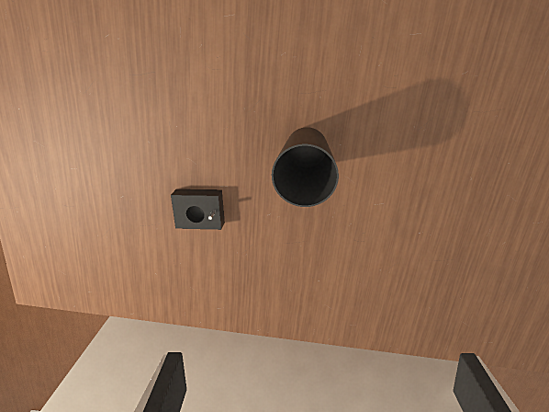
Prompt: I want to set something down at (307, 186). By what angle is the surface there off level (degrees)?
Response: 86 degrees

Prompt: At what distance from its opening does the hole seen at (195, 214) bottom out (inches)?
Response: 0.6 inches

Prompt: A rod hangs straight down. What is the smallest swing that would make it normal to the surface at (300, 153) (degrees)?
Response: 0 degrees

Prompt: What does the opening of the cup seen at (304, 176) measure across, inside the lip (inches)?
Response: 2.6 inches

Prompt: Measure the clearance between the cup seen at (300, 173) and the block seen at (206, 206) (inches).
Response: 4.1 inches

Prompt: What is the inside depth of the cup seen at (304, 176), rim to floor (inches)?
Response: 4.0 inches

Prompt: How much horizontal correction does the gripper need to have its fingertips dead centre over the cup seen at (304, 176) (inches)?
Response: 1.0 inches

